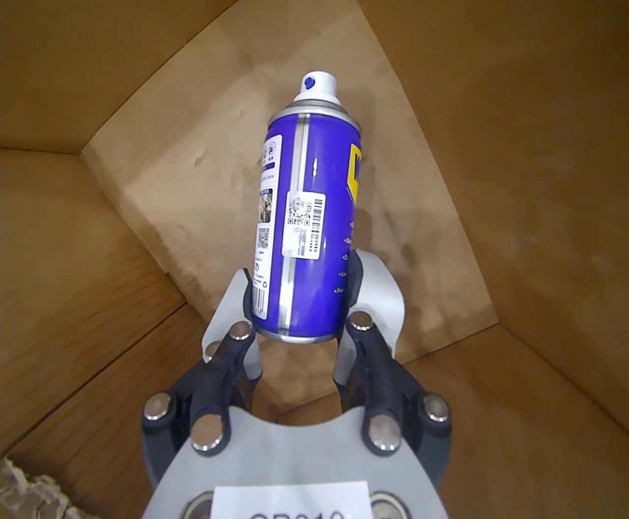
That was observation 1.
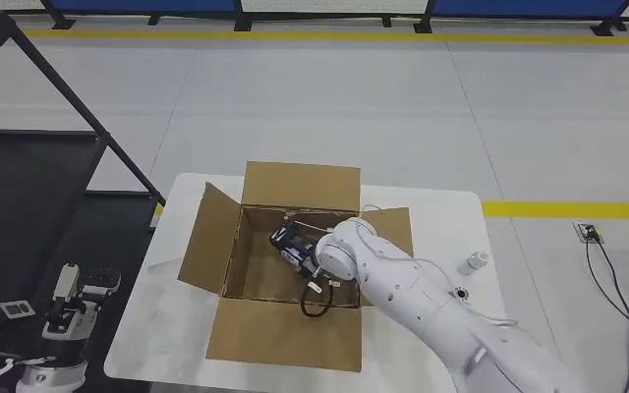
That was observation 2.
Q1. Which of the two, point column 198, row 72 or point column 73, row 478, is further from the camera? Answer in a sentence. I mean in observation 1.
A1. Point column 198, row 72 is the more distant one.

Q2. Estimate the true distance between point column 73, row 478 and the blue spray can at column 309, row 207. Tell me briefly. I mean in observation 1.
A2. Around 15.0 cm.

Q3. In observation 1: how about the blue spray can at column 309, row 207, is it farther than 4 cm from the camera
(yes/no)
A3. Yes.

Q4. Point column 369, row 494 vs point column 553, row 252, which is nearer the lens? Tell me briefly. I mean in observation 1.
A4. Point column 369, row 494, by the look of it.

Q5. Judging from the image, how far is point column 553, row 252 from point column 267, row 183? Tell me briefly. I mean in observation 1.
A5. Close to 12.2 cm.

